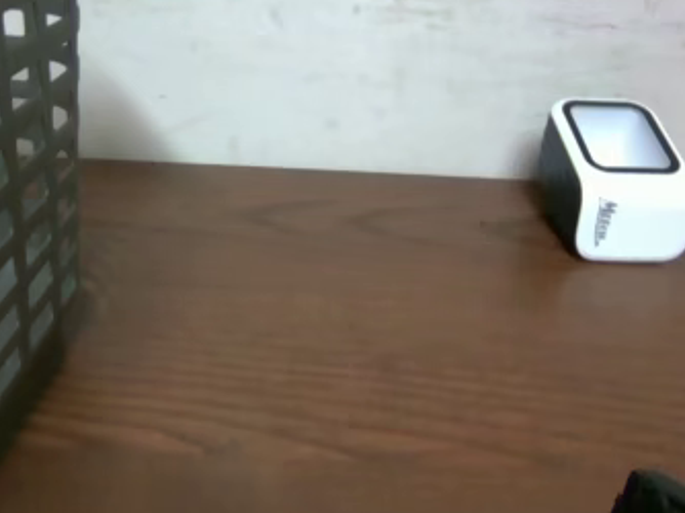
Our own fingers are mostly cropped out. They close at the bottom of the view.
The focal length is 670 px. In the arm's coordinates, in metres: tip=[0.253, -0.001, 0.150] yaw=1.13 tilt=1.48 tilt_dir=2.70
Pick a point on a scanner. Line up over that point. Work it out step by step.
Scanner: pixel (618, 179)
Spot straight below the gripper: below the picture
Error right in the picture: about 0.237 m
Error up in the picture: about 0.372 m
Picture right, in the arm's axes = (cos(yaw), sin(yaw)) = (cos(1.13), sin(1.13)) = (0.427, 0.904)
Picture up, in the arm's axes = (-sin(yaw), cos(yaw)) = (-0.904, 0.427)
Move = error right * picture right + error up * picture up = 0.237 * (0.427, 0.904) + 0.372 * (-0.904, 0.427) = (-0.235, 0.373) m
Goal = tip + move = (0.253, -0.001) + (-0.235, 0.373) = (0.018, 0.372) m
Distance to move = sqrt((-0.235)^2 + 0.373^2) = 0.441 m
Already lined up (within 0.02 m)? 0.441 >= 0.02, so no
